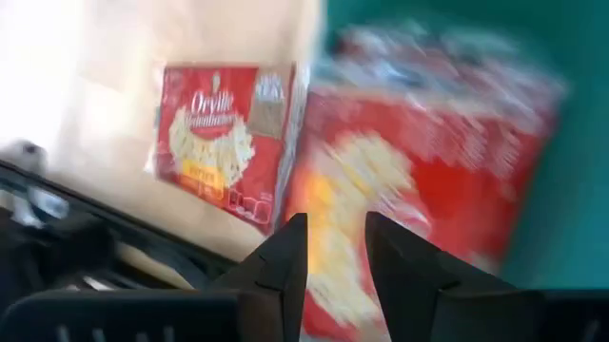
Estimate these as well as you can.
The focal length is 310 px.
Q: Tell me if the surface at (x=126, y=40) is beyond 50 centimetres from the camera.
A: no
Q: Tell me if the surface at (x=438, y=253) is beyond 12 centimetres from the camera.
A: no
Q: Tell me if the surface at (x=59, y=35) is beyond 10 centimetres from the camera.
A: yes
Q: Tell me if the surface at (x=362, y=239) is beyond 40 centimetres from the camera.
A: no
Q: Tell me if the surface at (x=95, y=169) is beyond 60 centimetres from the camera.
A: no
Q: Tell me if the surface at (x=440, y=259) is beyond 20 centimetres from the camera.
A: no
